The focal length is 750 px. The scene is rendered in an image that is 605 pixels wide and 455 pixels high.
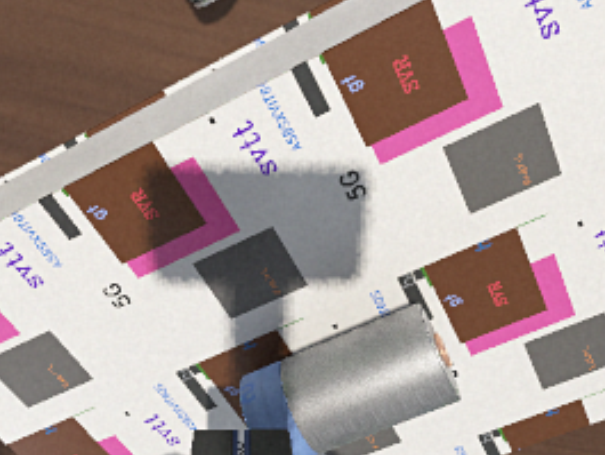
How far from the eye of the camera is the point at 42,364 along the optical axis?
0.639 feet

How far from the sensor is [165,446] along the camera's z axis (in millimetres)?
214

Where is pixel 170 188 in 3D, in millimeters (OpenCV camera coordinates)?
(-31, -9, 171)

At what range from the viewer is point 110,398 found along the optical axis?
20.3 centimetres

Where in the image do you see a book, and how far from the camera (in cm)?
[359,202], 17.7 cm

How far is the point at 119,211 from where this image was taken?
17.3 cm

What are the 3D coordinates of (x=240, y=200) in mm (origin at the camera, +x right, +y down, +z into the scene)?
(-15, -6, 174)

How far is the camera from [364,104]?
165 mm

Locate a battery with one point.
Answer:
(352, 385)

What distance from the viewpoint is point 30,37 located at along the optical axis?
183mm

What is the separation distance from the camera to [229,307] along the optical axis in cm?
19.0

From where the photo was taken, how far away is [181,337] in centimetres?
19.3
